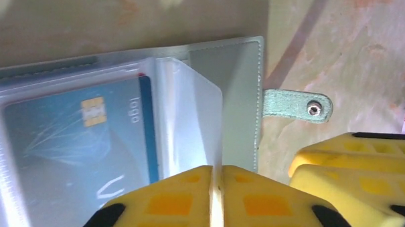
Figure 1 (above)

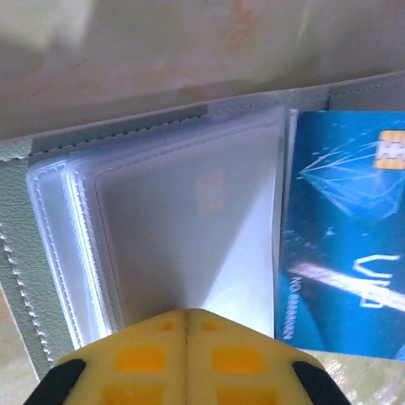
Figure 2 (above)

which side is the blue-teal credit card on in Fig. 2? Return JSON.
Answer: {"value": "right"}
